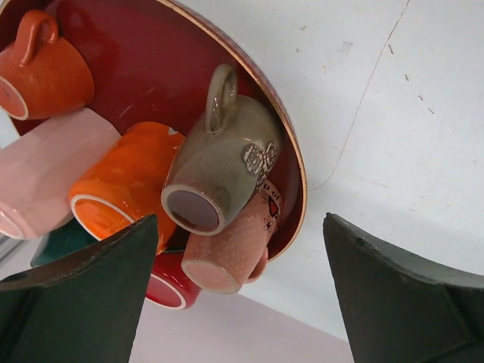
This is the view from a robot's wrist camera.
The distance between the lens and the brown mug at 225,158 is 17 cm.
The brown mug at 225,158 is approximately 6 cm in width.
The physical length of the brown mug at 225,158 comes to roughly 10 cm.
